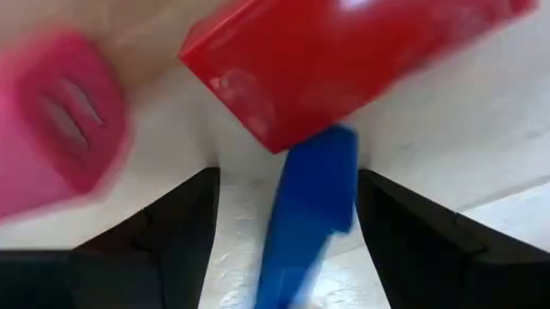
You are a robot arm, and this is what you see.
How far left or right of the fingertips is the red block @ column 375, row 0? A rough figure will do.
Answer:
1 centimeter to the right
